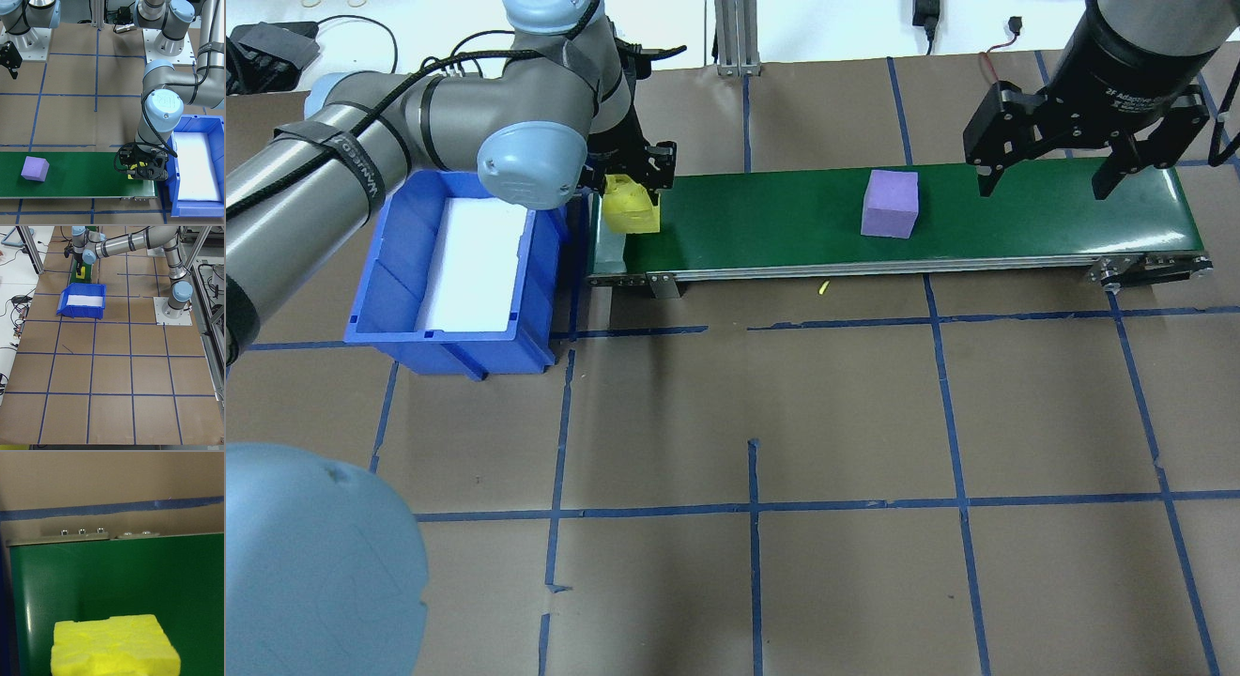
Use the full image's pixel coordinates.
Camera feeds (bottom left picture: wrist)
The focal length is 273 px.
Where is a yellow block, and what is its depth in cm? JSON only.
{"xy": [113, 660], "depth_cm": 12.7}
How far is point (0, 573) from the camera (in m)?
0.282
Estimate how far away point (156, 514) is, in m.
0.276
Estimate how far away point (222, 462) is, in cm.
27.3
